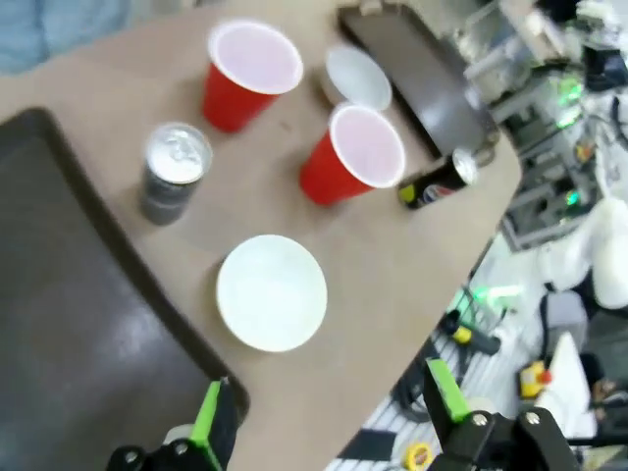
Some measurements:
- point x=491, y=433 depth estimate: 7.9 cm
- point x=544, y=142 / point x=491, y=433 distance: 183.6 cm
- point x=86, y=72 distance from viewpoint: 29.0 cm
- point x=544, y=142 depth estimate: 143.0 cm
- estimated depth of point x=554, y=107: 131.3 cm
- point x=225, y=153 or point x=572, y=454 in front: point x=572, y=454
